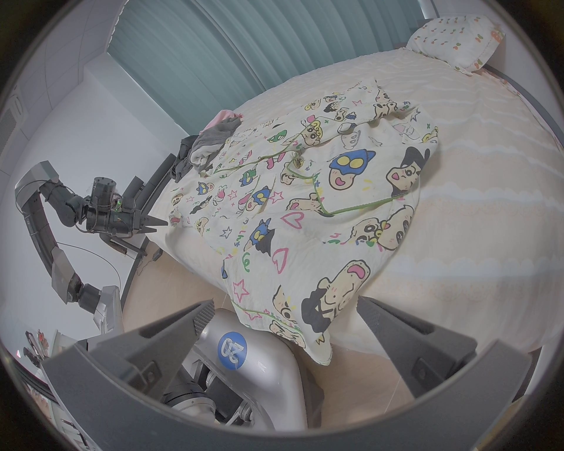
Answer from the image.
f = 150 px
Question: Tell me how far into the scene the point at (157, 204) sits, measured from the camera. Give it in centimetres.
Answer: 77.0 cm

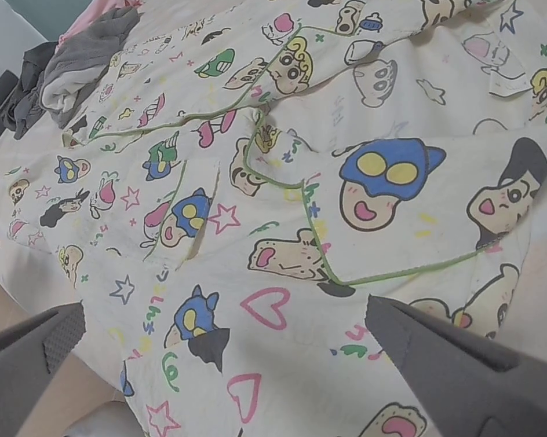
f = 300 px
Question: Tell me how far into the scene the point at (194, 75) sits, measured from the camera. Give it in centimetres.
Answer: 30.3 cm

